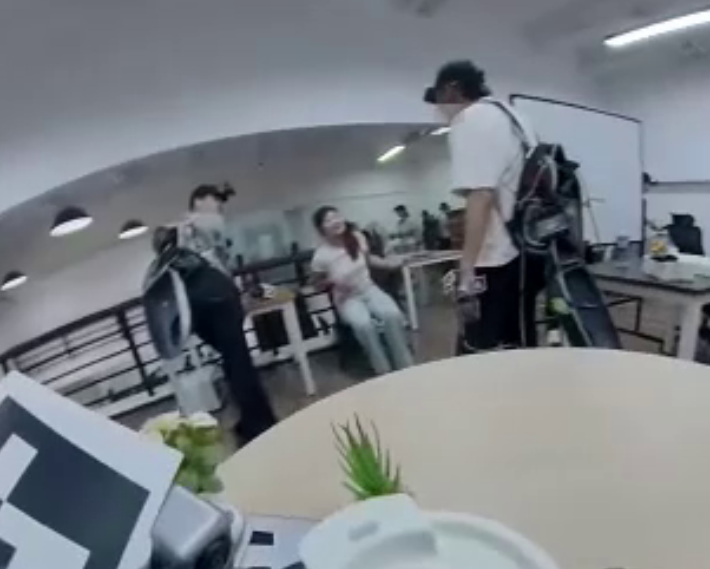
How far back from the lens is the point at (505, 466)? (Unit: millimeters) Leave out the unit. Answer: 357
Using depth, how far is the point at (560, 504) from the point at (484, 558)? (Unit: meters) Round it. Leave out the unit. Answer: 0.32
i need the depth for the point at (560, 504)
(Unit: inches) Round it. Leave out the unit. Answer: 11
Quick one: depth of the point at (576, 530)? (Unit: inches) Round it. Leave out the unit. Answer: 9
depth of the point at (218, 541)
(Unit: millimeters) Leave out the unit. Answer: 90
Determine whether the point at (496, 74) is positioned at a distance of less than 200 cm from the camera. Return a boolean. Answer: False
